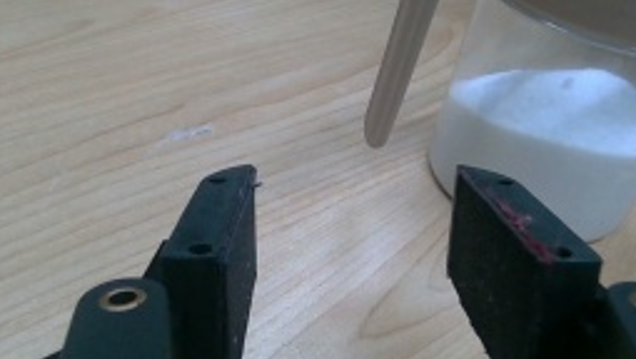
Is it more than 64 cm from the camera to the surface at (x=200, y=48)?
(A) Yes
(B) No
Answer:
(B)
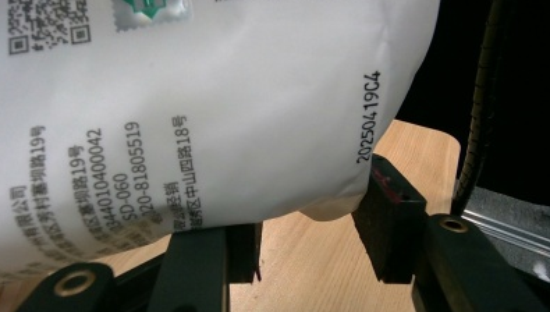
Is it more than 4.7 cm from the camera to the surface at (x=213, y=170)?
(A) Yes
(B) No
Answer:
(A)
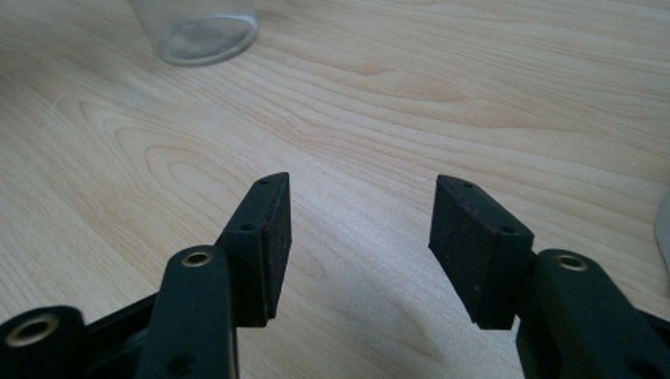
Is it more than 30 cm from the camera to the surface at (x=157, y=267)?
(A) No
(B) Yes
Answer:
(A)
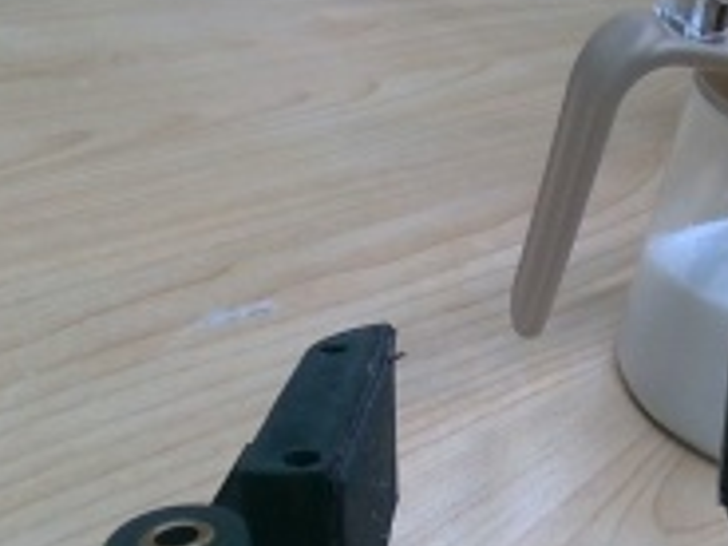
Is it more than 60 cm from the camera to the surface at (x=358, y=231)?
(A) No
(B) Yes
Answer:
(A)
